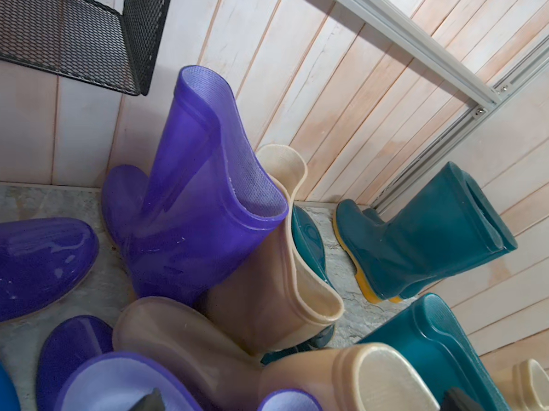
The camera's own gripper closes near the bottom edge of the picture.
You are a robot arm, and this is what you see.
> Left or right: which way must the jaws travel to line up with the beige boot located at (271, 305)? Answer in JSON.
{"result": "left"}
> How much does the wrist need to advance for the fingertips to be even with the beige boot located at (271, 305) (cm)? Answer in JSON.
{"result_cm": 14.1}
